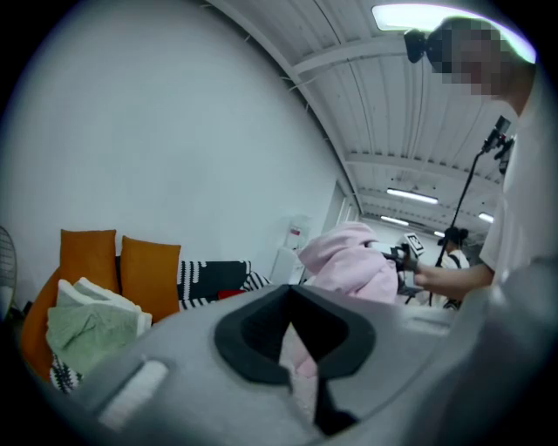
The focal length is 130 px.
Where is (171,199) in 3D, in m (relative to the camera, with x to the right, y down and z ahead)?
(-0.775, -0.165, 0.759)

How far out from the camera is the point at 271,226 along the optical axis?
158.6cm

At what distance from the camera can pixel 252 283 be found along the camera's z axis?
4.136 ft

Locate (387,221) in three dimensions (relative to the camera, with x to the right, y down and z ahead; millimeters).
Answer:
(4708, -33, 4934)

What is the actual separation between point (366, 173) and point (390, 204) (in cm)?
220.1

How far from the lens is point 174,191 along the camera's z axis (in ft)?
2.51

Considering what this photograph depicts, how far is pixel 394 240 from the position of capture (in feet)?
15.20

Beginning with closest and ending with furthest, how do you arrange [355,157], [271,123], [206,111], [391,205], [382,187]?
1. [206,111]
2. [271,123]
3. [355,157]
4. [382,187]
5. [391,205]

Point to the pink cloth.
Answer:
(350, 260)

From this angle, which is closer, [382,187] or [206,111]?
[206,111]

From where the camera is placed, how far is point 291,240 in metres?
1.73

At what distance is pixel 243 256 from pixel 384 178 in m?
3.55

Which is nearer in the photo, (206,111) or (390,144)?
(206,111)

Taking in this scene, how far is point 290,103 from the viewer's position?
1.31 m

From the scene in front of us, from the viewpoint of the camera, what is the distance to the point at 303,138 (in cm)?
165.0

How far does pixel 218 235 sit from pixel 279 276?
39.08 inches

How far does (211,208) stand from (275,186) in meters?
0.75

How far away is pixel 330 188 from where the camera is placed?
2.64 meters
